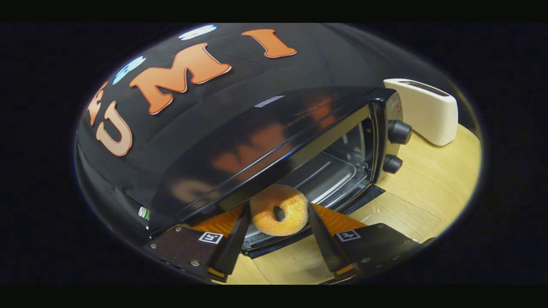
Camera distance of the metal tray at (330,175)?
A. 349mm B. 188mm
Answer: B.
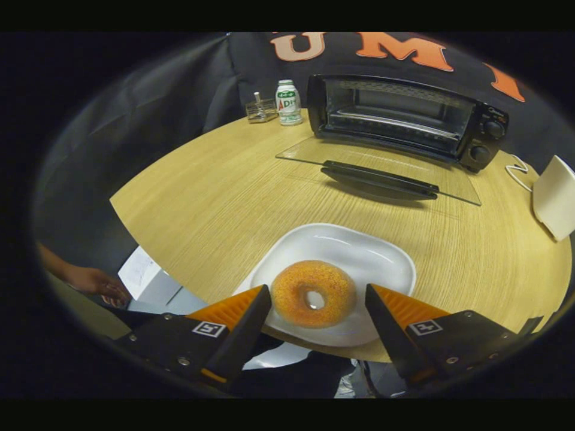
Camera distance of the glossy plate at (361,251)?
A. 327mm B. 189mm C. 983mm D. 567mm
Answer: B.
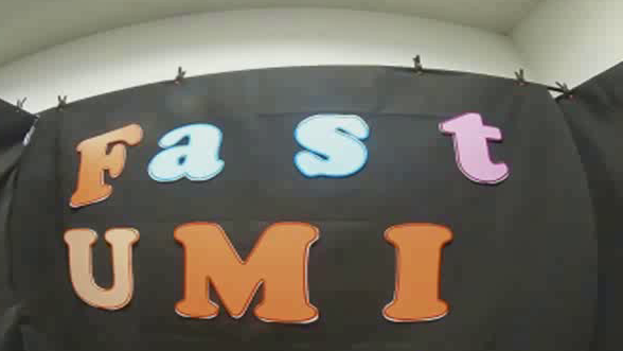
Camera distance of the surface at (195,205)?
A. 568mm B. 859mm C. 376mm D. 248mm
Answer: B.
